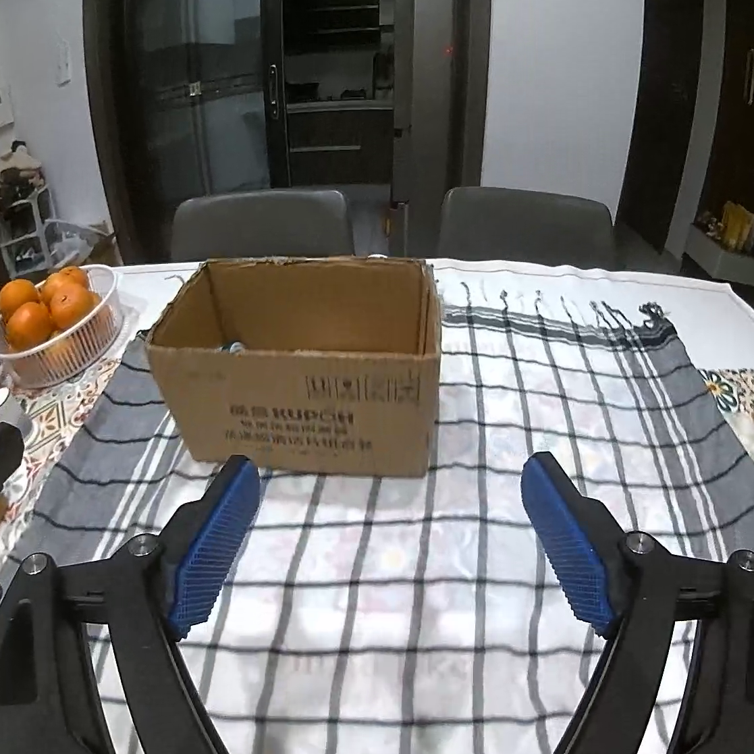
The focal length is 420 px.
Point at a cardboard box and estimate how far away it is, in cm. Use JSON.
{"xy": [332, 385], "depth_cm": 29.9}
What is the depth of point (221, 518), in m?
0.087
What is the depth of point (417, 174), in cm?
163.7
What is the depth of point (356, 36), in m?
2.736
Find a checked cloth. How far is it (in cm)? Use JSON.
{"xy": [403, 620], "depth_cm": 26.9}
